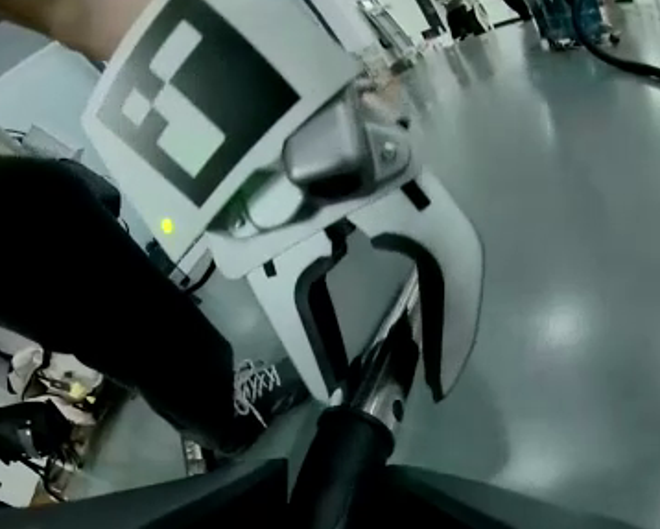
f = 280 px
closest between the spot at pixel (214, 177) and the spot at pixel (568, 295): spot at pixel (214, 177)
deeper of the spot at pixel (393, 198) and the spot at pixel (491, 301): spot at pixel (491, 301)
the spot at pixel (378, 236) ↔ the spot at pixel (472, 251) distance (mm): 40
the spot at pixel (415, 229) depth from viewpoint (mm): 114
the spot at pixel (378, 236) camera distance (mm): 119
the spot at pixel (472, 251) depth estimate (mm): 112
